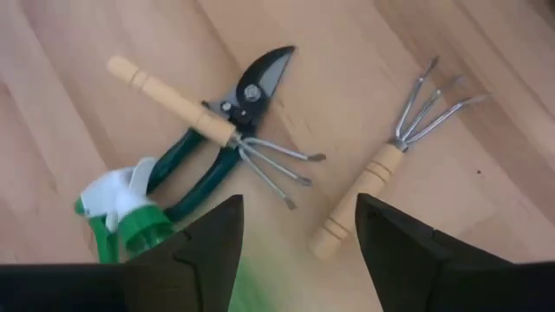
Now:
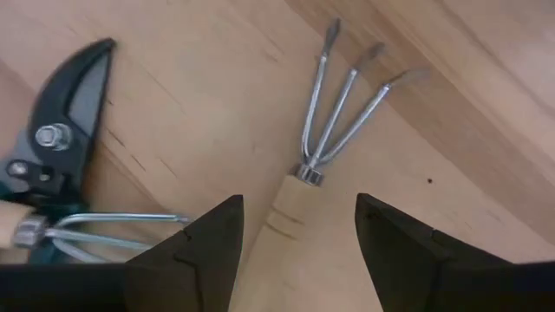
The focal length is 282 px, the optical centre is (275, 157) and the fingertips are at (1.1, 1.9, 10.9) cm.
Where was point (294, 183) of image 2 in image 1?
[390, 148]
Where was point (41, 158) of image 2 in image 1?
[239, 103]
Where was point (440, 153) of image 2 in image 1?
[488, 155]
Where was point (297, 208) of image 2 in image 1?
[389, 163]
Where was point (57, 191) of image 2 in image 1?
[246, 123]
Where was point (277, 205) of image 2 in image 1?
[375, 159]
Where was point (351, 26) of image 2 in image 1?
[441, 63]
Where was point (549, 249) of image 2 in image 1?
out of view
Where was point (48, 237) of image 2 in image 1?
[239, 146]
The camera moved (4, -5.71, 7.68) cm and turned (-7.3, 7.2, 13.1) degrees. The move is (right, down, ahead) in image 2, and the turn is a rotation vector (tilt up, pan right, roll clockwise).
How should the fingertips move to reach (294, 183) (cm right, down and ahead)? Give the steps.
Match in image 1: (390, 148)
Lens distortion: small
Corrected for the turn = (390, 148) rotated by (7.3, -7.2, -13.1) degrees = (343, 92)
Shift in y = 92 − 183 = -91 px
Pixels from centre = 92 − 157 = -65 px
Depth = (focal length × move down − pixels from centre × move ahead) / shift = (282 × (-5.71) − (-65) × 7.68) / (-91) = (-1610.22 − (-499.2)) / (-91) = -1111.02 / (-91) = 12.2 cm
Right of the camera = (x − centre x) × depth / focal length = (294 − 275) × 12.2 / 282 = 0.8 cm
Down from the camera = (y − centre y) × depth / focal length = (183 − 157) × 12.2 / 282 = 1.1 cm
Offset = (right, down, depth) − fingertips = (0.8, 1.1, 12.2) − (1.1, 1.9, 10.9) = (-0.3, -0.8, 1.3) cm
Between the fingers? maybe
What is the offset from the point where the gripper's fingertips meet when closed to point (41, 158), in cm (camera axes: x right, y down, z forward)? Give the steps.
Match in image 1: (239, 103)
Lens distortion: small
Corrected for the turn = (239, 103) rotated by (7.3, -7.2, -13.1) degrees = (184, 77)
Shift in x = 184 − 41 = 143 px
Pixels from centre = 184 − 275 = -91 px
Depth = (focal length × move right − pixels from centre × move ahead) / shift = (282 × 4 − (-91) × 7.68) / 143 = (1128 − (-698.88)) / 143 = 1826.88 / 143 = 12.8 cm
Right of the camera ≈ -10.8 cm
Down from the camera ≈ 0.0 cm
Offset = (right, down, depth) − fingertips = (-10.8, 0.0, 12.8) − (1.1, 1.9, 10.9) = (-11.9, -1.9, 1.9) cm
Between the fingers? no
